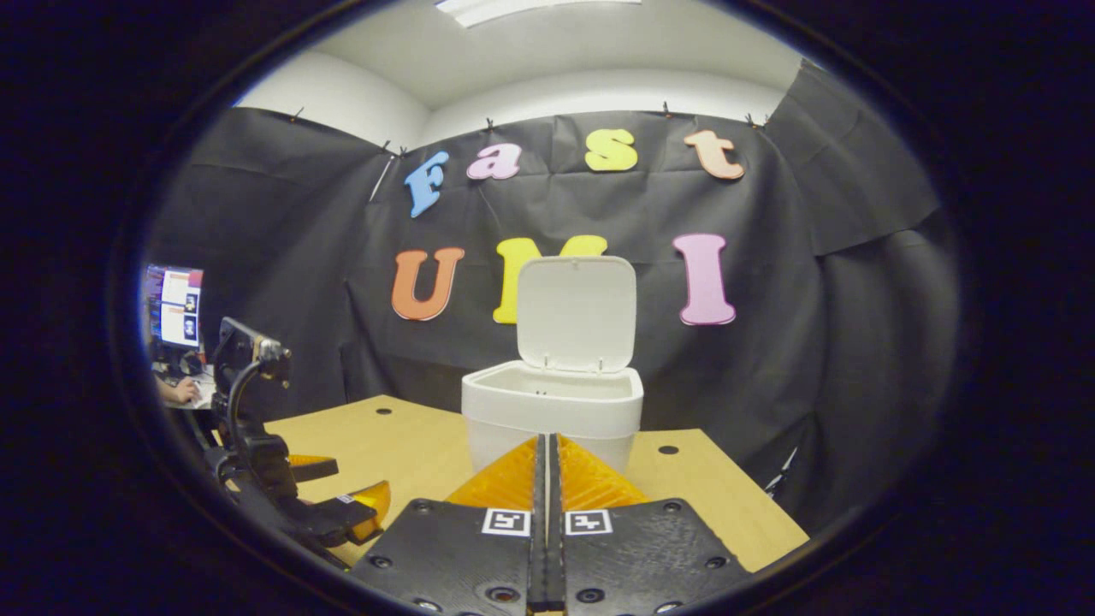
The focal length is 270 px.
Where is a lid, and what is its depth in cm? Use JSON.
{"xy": [576, 289], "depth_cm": 43.3}
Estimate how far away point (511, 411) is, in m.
0.26
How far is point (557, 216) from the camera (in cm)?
83.2
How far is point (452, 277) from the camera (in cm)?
89.2
